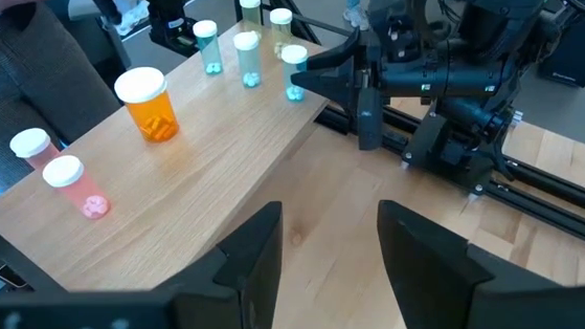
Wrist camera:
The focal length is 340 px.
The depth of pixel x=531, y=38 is 319 mm.
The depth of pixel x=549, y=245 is 439 mm.
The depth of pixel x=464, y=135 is 455 mm.
